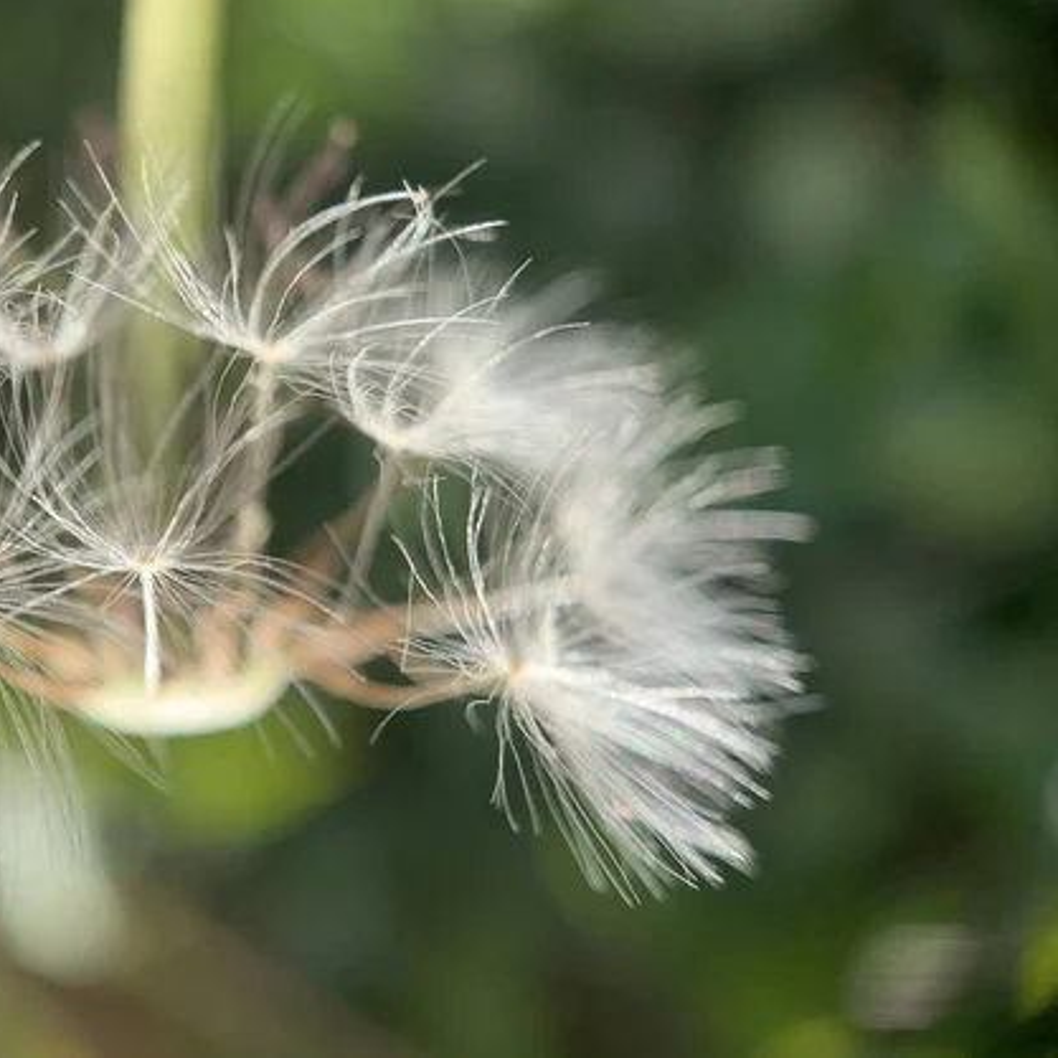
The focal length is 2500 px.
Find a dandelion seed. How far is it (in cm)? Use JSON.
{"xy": [589, 704], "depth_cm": 5.4}
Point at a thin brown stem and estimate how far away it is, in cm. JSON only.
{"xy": [381, 691], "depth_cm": 5.5}
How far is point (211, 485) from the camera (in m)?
0.054
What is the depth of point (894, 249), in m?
0.079
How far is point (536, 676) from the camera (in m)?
0.054
